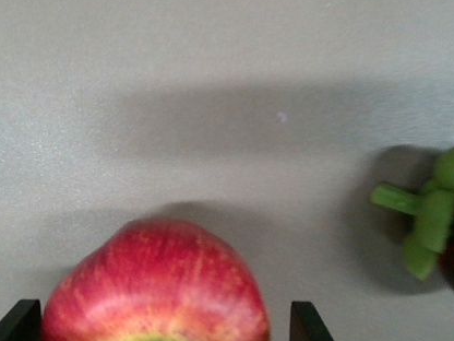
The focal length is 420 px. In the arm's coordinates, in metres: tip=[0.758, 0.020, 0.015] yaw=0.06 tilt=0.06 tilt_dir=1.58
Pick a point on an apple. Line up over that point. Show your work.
Apple: at (156, 326)
Spot straight below the gripper: (165, 324)
Offset right in the picture ≈ 0.000 m
Offset up in the picture ≈ 0.019 m
Picture right, in the arm's axes = (cos(yaw), sin(yaw)) = (cos(0.06), sin(0.06)) = (0.998, 0.060)
Picture up, in the arm's axes = (-sin(yaw), cos(yaw)) = (-0.060, 0.998)
Move = offset right * picture right + offset up * picture up = 0.000 * (0.998, 0.060) + 0.019 * (-0.060, 0.998) = (-0.001, 0.019) m
Goal = tip + move = (0.758, 0.020) + (-0.001, 0.019) = (0.757, 0.039) m
Length of the move = sqrt((-0.001)^2 + 0.019^2) = 0.019 m
Lined up before the move (within 0.02 m)? 0.019 < 0.02, so yes
